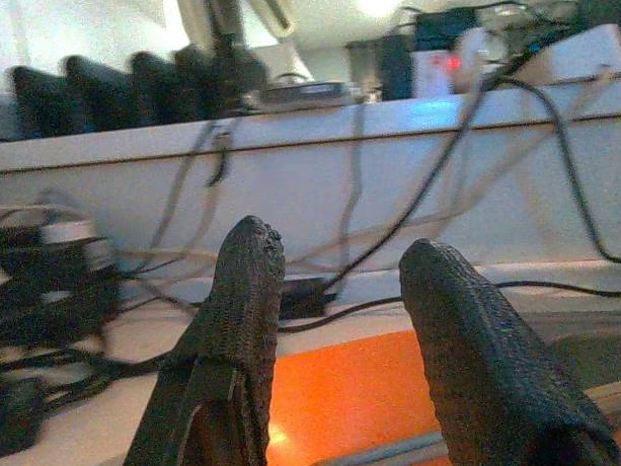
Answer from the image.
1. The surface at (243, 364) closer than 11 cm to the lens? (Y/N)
Y
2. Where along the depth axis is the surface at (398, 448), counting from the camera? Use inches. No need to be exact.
8 in
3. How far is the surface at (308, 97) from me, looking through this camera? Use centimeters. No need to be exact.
42 cm
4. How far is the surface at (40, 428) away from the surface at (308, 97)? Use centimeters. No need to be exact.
36 cm
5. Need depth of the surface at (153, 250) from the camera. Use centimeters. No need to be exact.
53 cm
